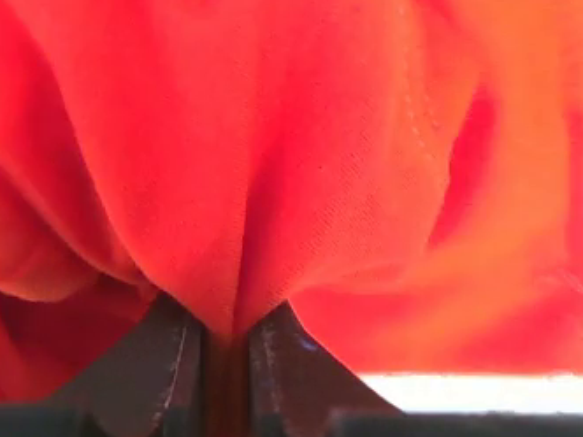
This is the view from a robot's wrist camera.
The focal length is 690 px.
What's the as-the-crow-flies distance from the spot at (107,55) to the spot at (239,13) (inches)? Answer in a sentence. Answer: In the real scene, the spot at (107,55) and the spot at (239,13) are separated by 0.9 in, point to point.
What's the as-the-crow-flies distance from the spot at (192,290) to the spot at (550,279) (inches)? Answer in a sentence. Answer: In the real scene, the spot at (192,290) and the spot at (550,279) are separated by 3.8 in, point to point.
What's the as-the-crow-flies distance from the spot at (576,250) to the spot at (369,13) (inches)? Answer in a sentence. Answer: In the real scene, the spot at (576,250) and the spot at (369,13) are separated by 3.4 in, point to point.
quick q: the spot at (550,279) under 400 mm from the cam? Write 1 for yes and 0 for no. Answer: 1
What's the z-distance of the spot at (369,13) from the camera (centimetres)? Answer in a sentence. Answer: The depth of the spot at (369,13) is 11.6 cm.
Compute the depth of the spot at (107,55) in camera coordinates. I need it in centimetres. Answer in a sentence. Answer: The spot at (107,55) sits 11.3 cm from the camera.
